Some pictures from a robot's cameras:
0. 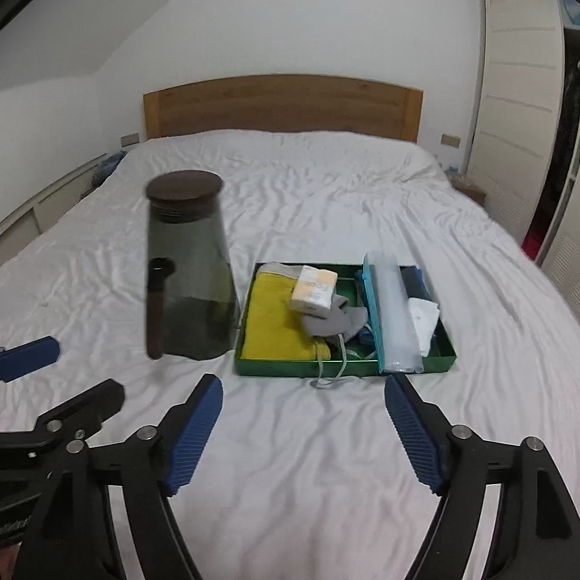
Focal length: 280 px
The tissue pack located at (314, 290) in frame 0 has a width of 0.05 m.
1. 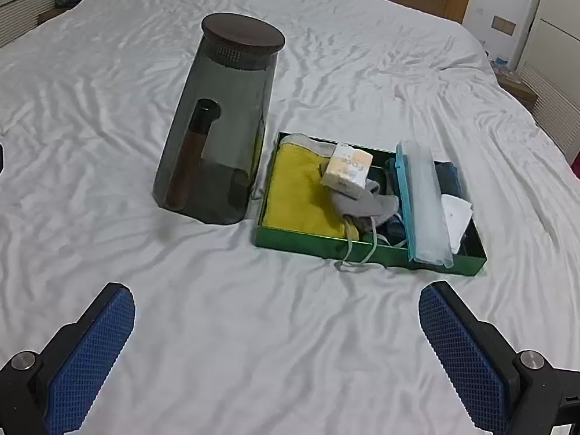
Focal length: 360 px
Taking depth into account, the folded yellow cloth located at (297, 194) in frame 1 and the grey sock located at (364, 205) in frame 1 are 0.08 m apart.
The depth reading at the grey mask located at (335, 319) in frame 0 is 0.35 m.
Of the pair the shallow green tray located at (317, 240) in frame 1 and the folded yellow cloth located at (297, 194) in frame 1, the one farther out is the folded yellow cloth.
